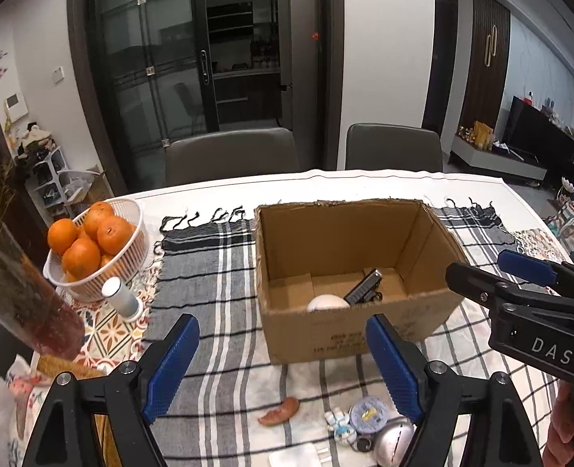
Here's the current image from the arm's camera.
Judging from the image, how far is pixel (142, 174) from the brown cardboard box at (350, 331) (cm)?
178.8 centimeters

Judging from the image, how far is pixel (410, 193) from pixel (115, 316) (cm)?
72.2 centimeters

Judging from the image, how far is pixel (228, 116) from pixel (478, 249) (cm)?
324.2 centimeters

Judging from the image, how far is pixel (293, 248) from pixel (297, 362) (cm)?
15.7 centimeters

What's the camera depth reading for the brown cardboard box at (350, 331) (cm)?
23.0 centimeters

